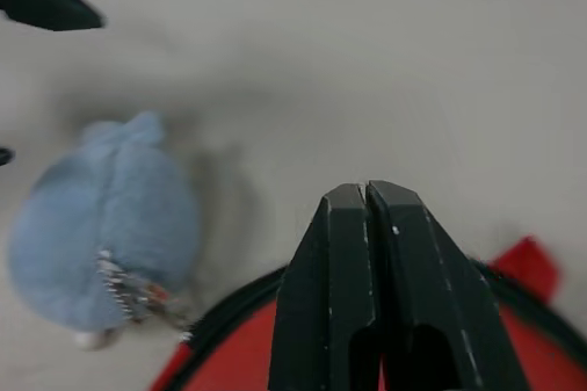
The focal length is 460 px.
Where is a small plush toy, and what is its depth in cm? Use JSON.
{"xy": [106, 236], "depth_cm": 17.9}
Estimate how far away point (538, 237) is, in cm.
19.5
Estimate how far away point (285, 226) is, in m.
0.231
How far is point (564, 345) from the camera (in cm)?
16.0
